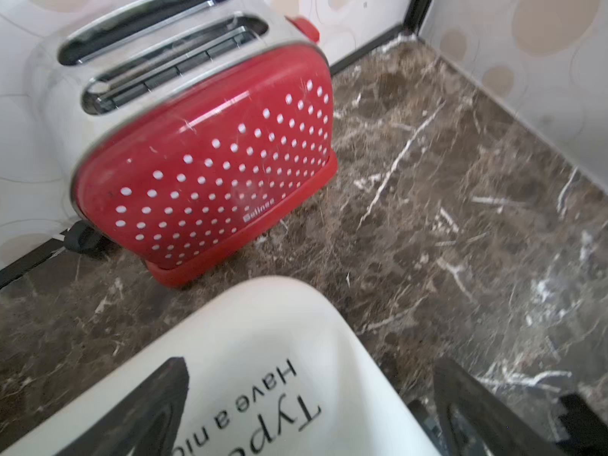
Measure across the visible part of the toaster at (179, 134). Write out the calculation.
Actual size ≈ 22.4 cm
Opposite edges: (63, 180), (330, 75)
Size in the image = √((330 - 63)² + (180 - 75)²) = 287 px
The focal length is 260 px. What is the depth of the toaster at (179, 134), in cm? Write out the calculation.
Depth = focal length × actual size / size in the image = 260 × 22.4 / 287 = 20.3 cm
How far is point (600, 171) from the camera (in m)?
0.45
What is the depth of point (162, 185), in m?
0.20
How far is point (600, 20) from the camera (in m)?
0.36
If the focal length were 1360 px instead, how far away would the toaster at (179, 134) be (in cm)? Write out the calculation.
Depth = focal length × actual size / size in the image = 1360 × 22.4 / 287 = 106.1 cm
